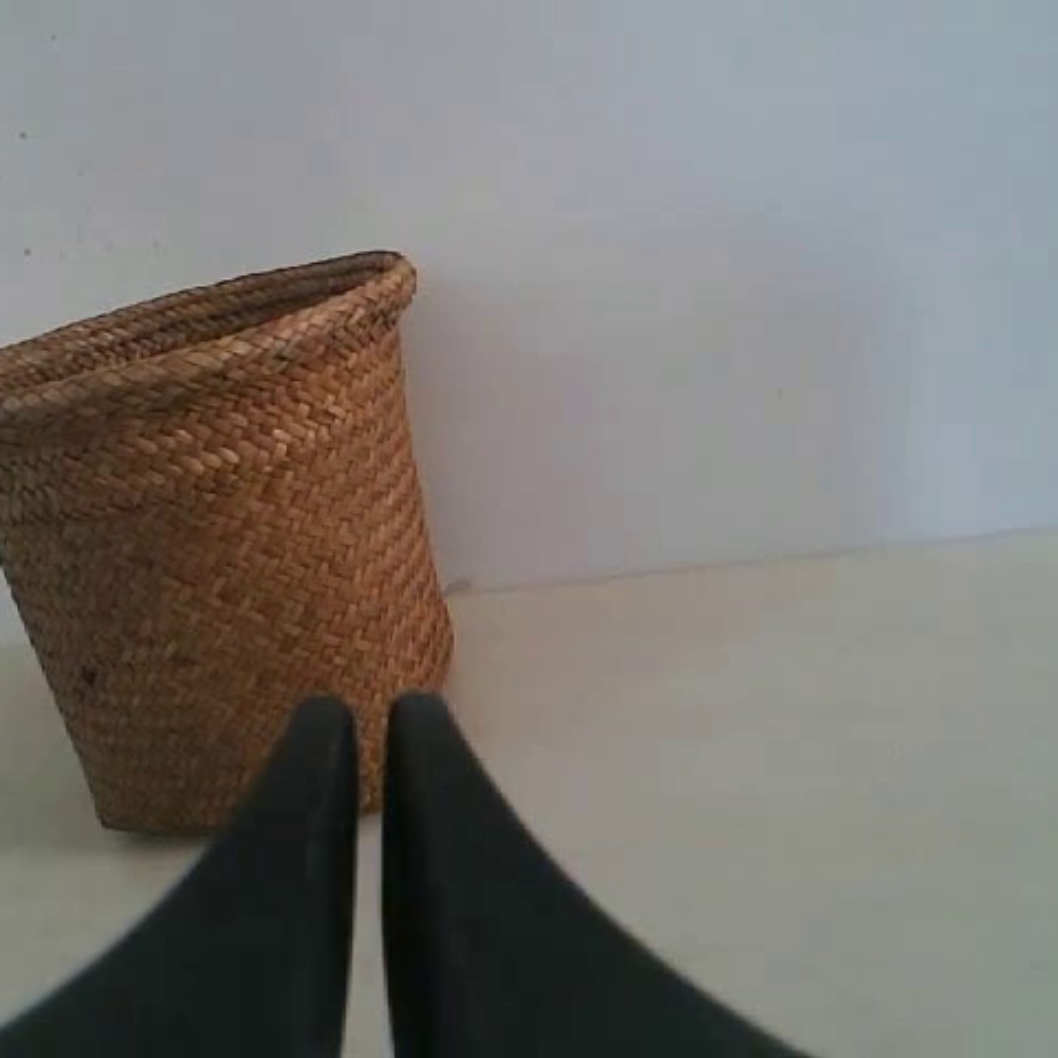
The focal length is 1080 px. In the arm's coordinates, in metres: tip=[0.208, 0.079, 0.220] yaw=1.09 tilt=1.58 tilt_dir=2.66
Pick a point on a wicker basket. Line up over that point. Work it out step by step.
Wicker basket: pixel (184, 468)
Spot straight below the gripper: below the picture
Offset right in the picture: about -0.092 m
Offset up in the picture: about 0.316 m
Picture right, in the arm's axes = (cos(yaw), sin(yaw)) = (cos(1.09), sin(1.09)) = (0.462, 0.887)
Picture up, in the arm's axes = (-sin(yaw), cos(yaw)) = (-0.887, 0.462)
Move = offset right * picture right + offset up * picture up = -0.092 * (0.462, 0.887) + 0.316 * (-0.887, 0.462) = (-0.323, 0.064) m
Goal = tip + move = (0.208, 0.079) + (-0.323, 0.064) = (-0.115, 0.143) m
Distance to move = sqrt((-0.323)^2 + 0.064^2) = 0.329 m
Lined up before the move (within 0.02 m)? 0.329 >= 0.02, so no
